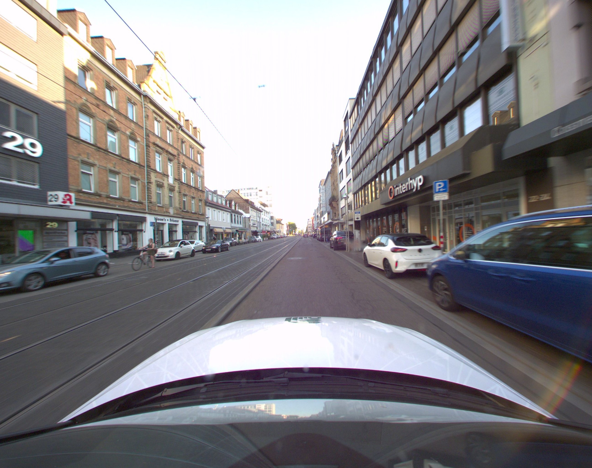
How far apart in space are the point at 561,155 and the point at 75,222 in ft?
79.2

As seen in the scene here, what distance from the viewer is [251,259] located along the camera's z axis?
13.7 metres

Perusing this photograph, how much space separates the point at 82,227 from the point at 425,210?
26.9m

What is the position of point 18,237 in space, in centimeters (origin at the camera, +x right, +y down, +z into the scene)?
(-1603, 26, 1261)

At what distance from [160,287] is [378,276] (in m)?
6.99

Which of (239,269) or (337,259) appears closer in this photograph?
(239,269)

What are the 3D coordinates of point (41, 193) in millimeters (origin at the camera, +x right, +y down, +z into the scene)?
(-16115, -2428, 13782)

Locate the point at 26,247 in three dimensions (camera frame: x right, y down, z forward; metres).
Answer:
(-16.33, 0.88, 13.24)

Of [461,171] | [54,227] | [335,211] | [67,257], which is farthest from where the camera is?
[335,211]

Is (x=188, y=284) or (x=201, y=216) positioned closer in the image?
(x=188, y=284)

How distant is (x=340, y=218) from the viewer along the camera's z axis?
4167 centimetres

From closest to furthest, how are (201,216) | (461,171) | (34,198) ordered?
(461,171) < (34,198) < (201,216)

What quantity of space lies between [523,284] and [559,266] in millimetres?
420

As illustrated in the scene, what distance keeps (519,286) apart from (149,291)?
770 cm

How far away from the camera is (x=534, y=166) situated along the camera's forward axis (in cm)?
612

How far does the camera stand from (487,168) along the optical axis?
6.29 m

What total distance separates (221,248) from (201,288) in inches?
697

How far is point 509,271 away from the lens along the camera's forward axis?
277cm

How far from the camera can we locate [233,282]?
6.97 metres

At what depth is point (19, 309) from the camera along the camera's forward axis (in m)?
5.04

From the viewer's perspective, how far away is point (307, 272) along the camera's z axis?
901 centimetres

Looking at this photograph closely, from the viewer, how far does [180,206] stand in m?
29.0

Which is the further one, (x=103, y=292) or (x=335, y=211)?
(x=335, y=211)
